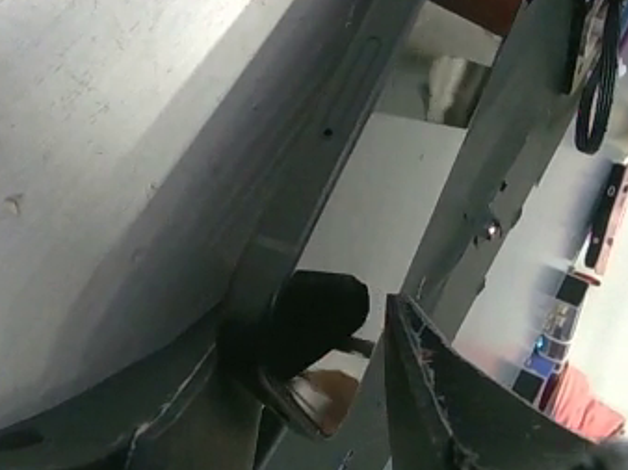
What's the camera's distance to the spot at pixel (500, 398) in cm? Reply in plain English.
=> The image puts the spot at pixel (500, 398) at a depth of 9.0 centimeters.
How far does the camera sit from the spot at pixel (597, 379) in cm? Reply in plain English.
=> From where the picture was taken, the spot at pixel (597, 379) is about 227.1 centimeters away.
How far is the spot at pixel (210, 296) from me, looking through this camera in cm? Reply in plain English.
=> Along the camera's viewing axis, the spot at pixel (210, 296) is 13.6 centimeters out.
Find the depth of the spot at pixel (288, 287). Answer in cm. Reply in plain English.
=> Along the camera's viewing axis, the spot at pixel (288, 287) is 12.7 centimeters out.
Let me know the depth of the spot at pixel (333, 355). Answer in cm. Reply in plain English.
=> The spot at pixel (333, 355) is at a depth of 14.9 centimeters.
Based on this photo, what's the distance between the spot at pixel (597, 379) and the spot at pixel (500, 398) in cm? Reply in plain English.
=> The segment joining the spot at pixel (597, 379) and the spot at pixel (500, 398) has a length of 238.9 centimeters.
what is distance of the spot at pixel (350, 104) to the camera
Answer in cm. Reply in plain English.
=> Seen from the camera, the spot at pixel (350, 104) lies at a depth of 13.1 centimeters.
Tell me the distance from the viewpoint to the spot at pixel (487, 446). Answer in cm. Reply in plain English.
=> The z-distance from the camera to the spot at pixel (487, 446) is 7.2 centimeters.
